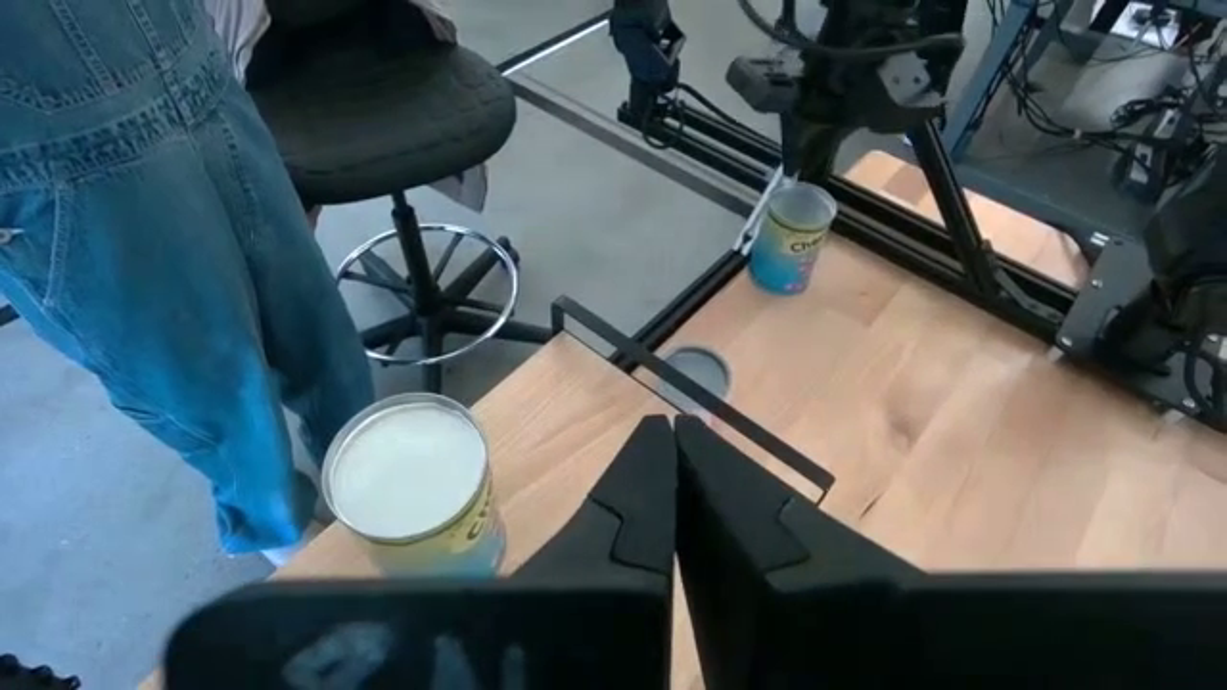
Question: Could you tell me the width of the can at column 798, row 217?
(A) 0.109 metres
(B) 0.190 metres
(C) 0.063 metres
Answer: (C)

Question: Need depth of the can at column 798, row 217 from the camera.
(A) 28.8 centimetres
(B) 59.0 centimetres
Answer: (B)

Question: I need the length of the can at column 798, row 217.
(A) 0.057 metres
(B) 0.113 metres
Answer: (B)

